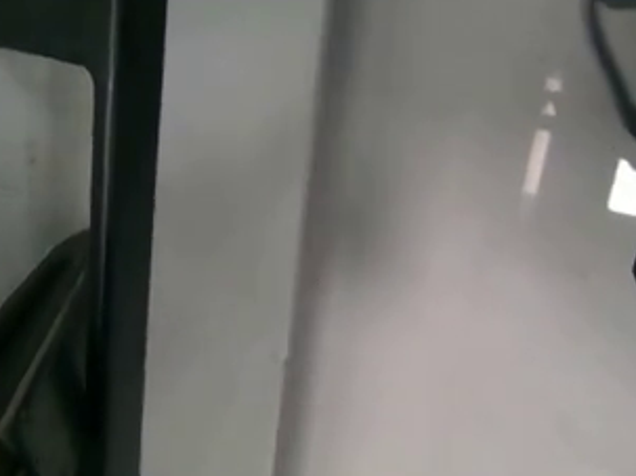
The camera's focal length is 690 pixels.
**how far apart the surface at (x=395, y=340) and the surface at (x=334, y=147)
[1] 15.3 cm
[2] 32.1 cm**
[1] 15.3 cm

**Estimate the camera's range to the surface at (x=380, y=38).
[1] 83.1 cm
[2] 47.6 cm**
[2] 47.6 cm

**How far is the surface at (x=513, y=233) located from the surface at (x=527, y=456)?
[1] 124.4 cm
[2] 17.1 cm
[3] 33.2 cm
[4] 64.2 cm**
[2] 17.1 cm

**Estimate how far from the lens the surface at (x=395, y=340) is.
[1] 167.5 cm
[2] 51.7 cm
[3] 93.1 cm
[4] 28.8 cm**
[2] 51.7 cm

